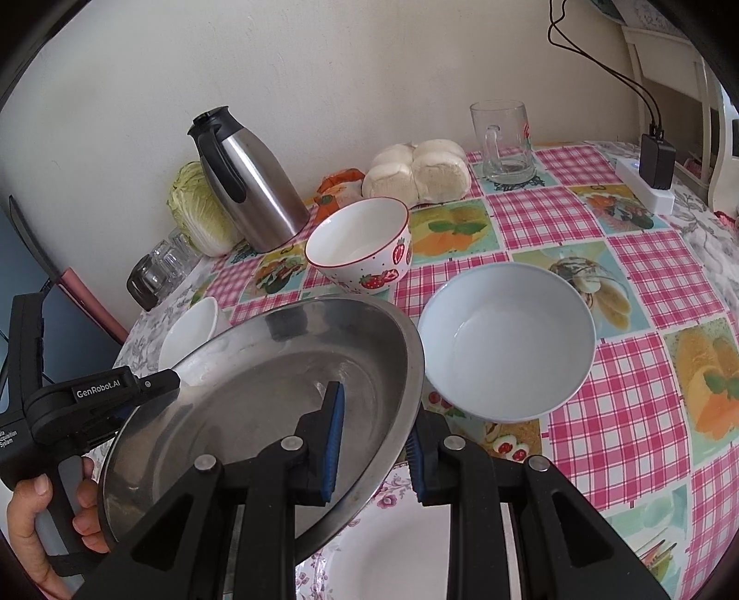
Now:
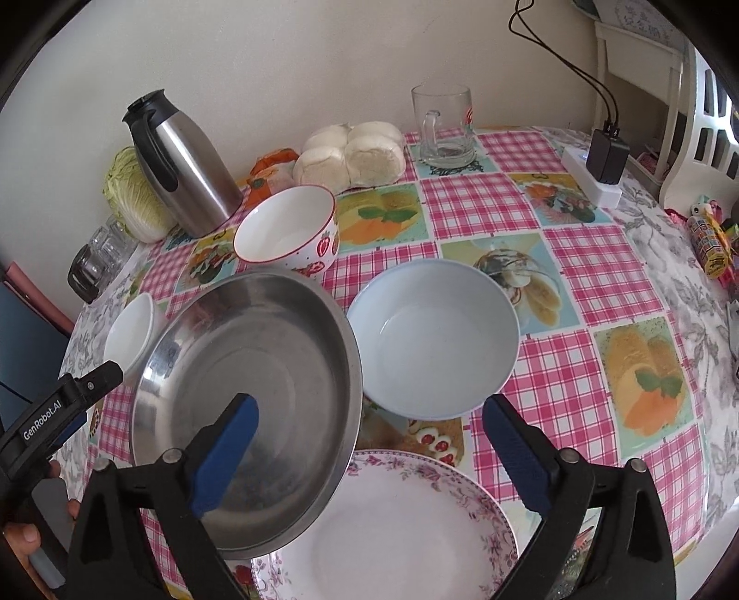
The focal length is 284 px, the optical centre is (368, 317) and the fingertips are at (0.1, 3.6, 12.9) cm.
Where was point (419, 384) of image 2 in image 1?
[498, 387]
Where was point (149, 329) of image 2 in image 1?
[212, 331]
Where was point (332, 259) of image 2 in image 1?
[406, 269]
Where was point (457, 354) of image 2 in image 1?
[536, 356]
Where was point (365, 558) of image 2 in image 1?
[423, 580]
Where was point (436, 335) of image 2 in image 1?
[514, 339]
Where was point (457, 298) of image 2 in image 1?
[534, 300]
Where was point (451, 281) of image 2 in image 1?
[525, 284]
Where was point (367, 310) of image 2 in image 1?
[441, 313]
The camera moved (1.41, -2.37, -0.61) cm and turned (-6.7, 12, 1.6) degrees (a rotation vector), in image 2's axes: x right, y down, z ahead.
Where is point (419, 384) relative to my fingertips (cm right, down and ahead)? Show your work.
Match in image 1: (498, 387)
Lens distortion: too large to triangulate
Depth: about 18.8 cm
Right of the camera: about 3.5 cm
Down from the camera: about 4.6 cm
Offset = (right, down, depth) - fingertips = (3.5, 4.6, 18.8) - (0.1, 3.6, 12.9) = (3.4, 1.0, 5.9) cm
Would the fingertips close on that exact spot? no
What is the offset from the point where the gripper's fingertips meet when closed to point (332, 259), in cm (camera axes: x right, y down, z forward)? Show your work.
Match in image 1: (406, 269)
Lens distortion: small
With the camera's turn undone = (406, 269) rotated by (6.7, -12, -1.6) degrees = (345, 234)
Parallax in y = 234 - 259 = -25 px
Pixels from centre = 234 - 317 = -83 px
Depth = (focal length * move down - pixels from centre * move ahead) / parallax = (284 * (-2.37) - (-83) * (-0.61)) / (-25) = (-673.08 - 50.63) / (-25) = -723.71 / (-25) = 28.9 cm
Right of the camera = (x - centre x) * depth / focal length = (332 - 368) * 28.9 / 284 = -3.7 cm
Down from the camera = (y - centre y) * depth / focal length = (259 - 317) * 28.9 / 284 = -5.9 cm
Offset = (right, down, depth) - fingertips = (-3.7, -5.9, 28.9) - (0.1, 3.6, 12.9) = (-3.8, -9.5, 16.0) cm
Would the fingertips close on that exact spot? no
